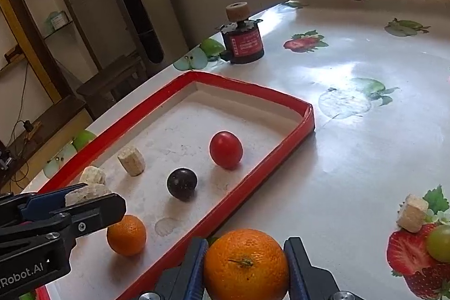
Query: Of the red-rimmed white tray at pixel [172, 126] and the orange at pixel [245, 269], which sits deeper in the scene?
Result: The more distant is the red-rimmed white tray.
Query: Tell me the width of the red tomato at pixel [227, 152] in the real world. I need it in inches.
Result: It measures about 1.2 in.
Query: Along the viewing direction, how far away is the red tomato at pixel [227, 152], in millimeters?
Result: Depth: 251 mm.
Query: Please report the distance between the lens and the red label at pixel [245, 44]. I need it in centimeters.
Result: The camera is 39.7 cm from the red label at pixel [245, 44].
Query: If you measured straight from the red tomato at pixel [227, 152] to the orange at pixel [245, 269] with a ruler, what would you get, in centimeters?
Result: Looks like 16.3 cm.
